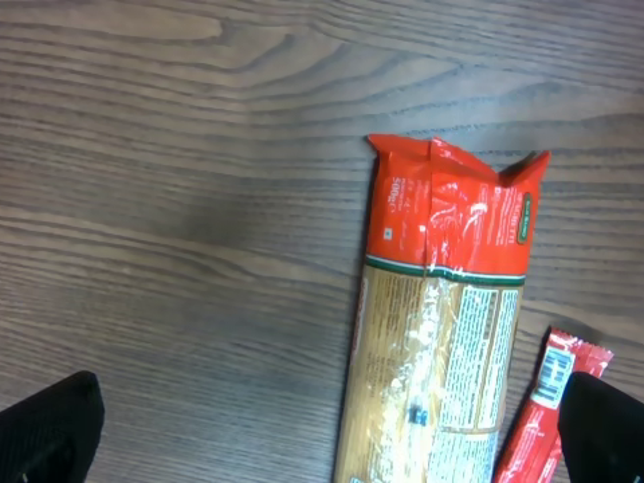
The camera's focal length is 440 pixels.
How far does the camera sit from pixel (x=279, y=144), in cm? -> 24.1
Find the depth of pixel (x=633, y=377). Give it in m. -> 0.249
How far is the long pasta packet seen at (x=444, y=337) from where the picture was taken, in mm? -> 214
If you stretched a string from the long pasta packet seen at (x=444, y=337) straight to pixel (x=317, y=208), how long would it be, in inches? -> 3.8
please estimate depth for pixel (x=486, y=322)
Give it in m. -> 0.213
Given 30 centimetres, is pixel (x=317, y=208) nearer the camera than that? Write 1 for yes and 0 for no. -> 1
